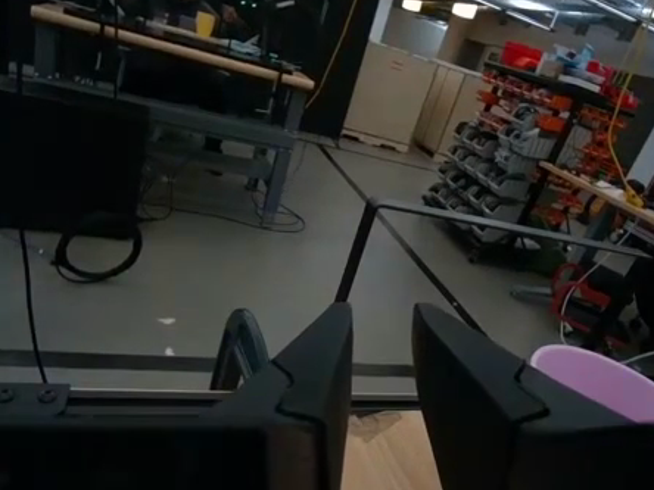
> Please report the distance between the lens and the spot at pixel (259, 16). Use a full sentence.
From where the picture was taken, the spot at pixel (259, 16) is about 2.65 m away.
> What distance is the spot at pixel (231, 242) from the camera at? Use a full sentence.
The spot at pixel (231, 242) has a depth from the camera of 2.51 m.
> The spot at pixel (310, 147) to the spot at pixel (343, 178), how far? Use a full sentence.
A straight line from the spot at pixel (310, 147) to the spot at pixel (343, 178) would be 0.82 m long.
> Compute the depth of the spot at pixel (117, 224) in camera coordinates. Use a full sentence.
The spot at pixel (117, 224) sits 2.18 m from the camera.
